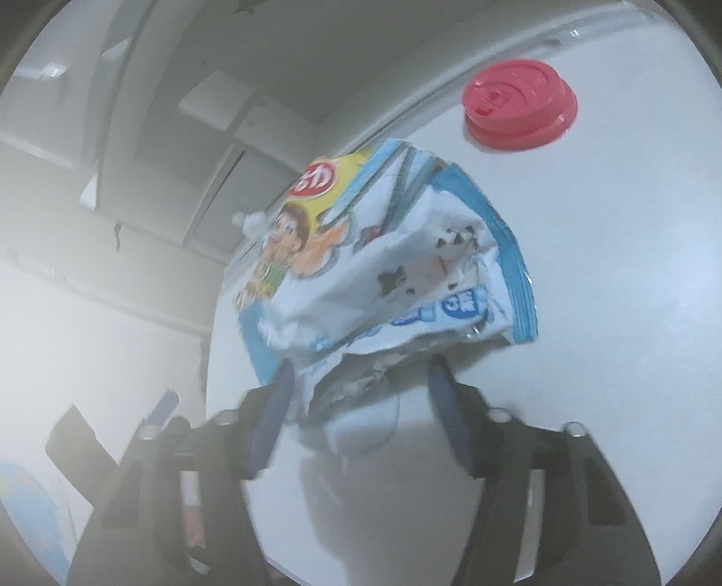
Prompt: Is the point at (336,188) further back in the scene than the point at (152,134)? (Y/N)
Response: N

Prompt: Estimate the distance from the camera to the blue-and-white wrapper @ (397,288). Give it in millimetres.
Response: about 114 millimetres

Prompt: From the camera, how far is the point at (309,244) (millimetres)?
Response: about 158 millimetres

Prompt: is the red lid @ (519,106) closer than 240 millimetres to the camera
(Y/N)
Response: Y

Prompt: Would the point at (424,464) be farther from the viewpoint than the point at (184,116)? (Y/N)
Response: N

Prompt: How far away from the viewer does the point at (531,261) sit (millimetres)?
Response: about 114 millimetres

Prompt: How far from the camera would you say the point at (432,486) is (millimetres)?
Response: about 112 millimetres

